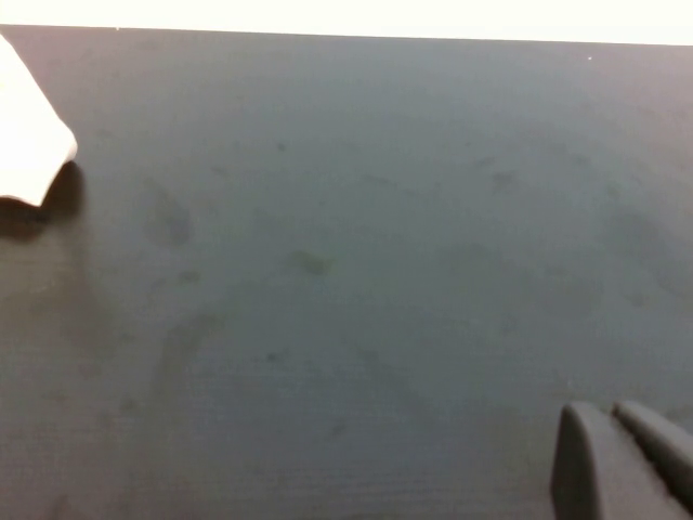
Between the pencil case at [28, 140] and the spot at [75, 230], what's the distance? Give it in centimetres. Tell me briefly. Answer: 5.4 cm or so.
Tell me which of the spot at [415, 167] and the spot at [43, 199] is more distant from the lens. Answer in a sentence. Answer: The more distant is the spot at [415, 167].
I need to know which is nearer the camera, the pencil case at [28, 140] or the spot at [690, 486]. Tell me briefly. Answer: Should be the spot at [690, 486].
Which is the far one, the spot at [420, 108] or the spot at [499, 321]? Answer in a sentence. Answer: The spot at [420, 108] lies farther out.
